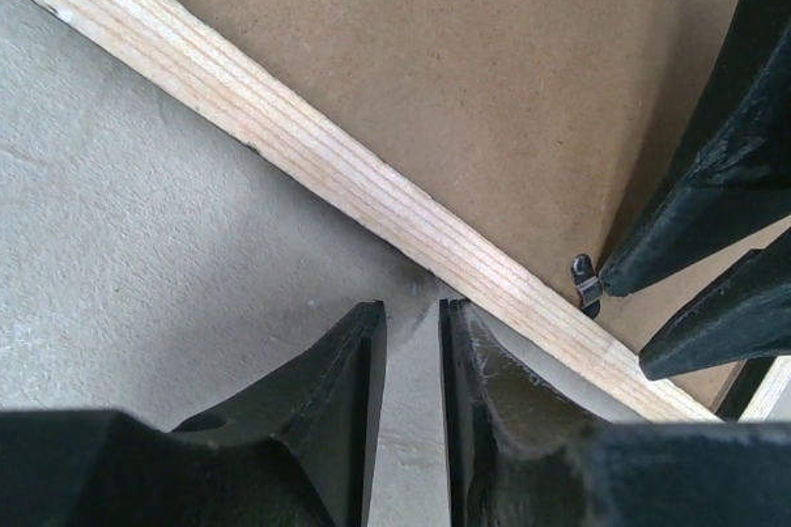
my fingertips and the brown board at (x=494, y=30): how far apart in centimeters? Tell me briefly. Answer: Close to 7.5 centimetres.
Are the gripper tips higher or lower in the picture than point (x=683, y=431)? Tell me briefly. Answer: In the picture, the gripper tips appear higher than point (x=683, y=431).
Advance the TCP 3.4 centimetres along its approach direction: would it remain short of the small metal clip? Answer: no
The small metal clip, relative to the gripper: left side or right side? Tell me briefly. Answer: From what I can see, right.
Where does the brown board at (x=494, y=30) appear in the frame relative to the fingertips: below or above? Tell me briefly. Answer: The brown board at (x=494, y=30) appears above the fingertips in the frame.
